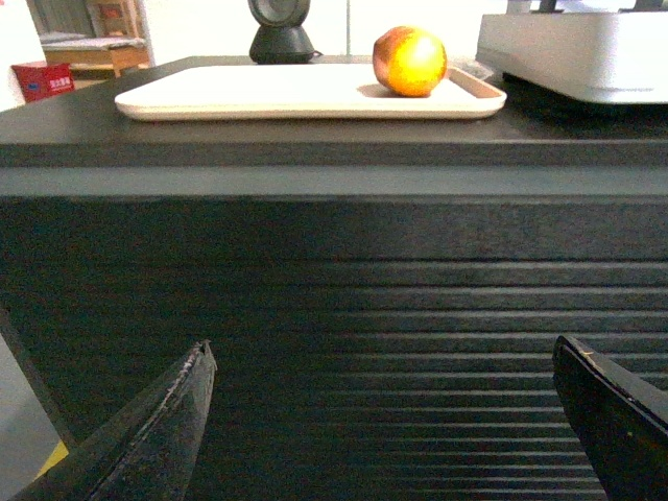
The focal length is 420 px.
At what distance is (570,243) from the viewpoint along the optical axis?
298mm

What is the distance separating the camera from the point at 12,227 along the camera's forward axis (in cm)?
30.7

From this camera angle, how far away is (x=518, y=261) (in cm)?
30.6

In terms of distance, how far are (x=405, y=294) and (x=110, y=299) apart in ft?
0.763

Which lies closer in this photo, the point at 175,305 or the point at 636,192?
the point at 636,192

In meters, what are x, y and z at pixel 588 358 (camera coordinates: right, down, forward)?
(0.050, 0.021, 0.087)

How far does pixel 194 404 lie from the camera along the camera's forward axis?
89 mm

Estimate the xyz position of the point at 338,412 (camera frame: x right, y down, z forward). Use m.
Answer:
(-0.006, 0.142, 0.388)

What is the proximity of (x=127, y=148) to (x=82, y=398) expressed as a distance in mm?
246

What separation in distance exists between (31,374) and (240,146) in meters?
0.288

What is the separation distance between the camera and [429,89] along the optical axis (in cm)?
36.6

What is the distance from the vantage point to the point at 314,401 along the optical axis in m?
0.379

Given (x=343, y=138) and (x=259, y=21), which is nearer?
(x=343, y=138)

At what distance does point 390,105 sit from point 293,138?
84 mm

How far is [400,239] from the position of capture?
11.77 inches

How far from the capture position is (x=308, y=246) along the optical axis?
0.990ft

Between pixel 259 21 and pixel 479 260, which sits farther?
pixel 259 21
